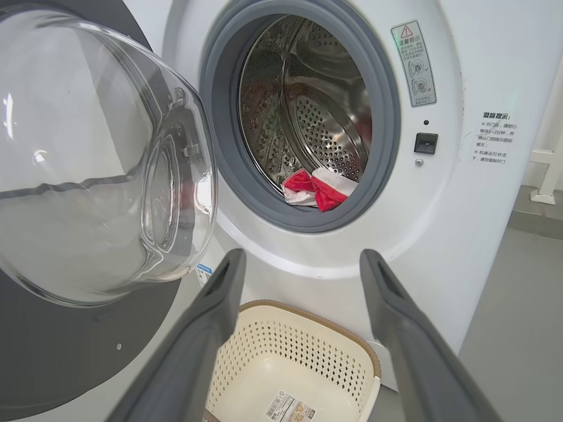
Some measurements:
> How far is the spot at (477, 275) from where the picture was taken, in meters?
approximately 0.324 meters
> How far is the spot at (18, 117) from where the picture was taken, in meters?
approximately 0.218 meters
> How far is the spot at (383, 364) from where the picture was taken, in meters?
approximately 0.482 meters
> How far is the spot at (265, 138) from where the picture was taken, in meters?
approximately 0.787 meters
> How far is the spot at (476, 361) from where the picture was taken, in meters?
approximately 0.557 meters
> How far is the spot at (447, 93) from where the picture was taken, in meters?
approximately 0.291 meters
